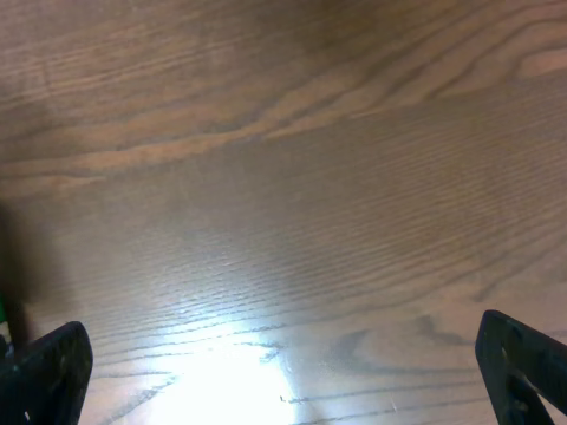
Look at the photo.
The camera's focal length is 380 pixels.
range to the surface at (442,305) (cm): 33.6
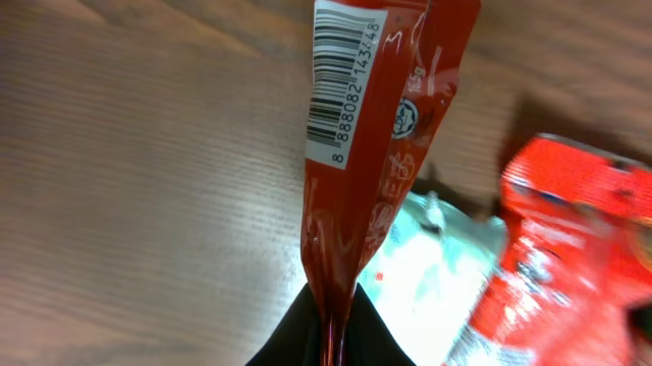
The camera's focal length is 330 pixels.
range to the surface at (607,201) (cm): 15.6
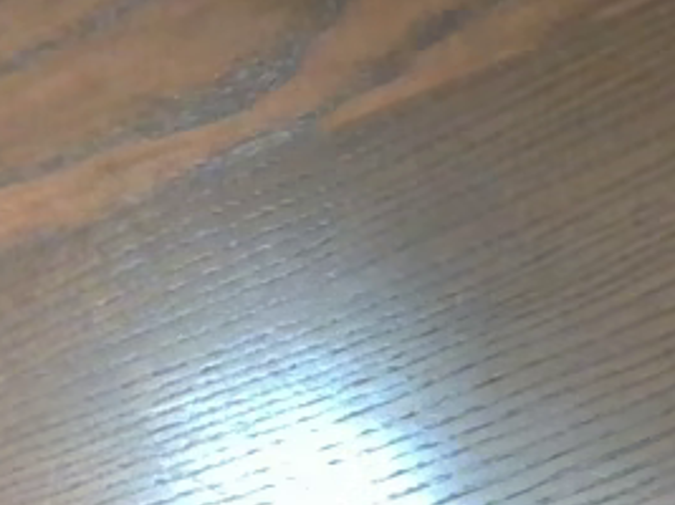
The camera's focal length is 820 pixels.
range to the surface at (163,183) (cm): 22.1
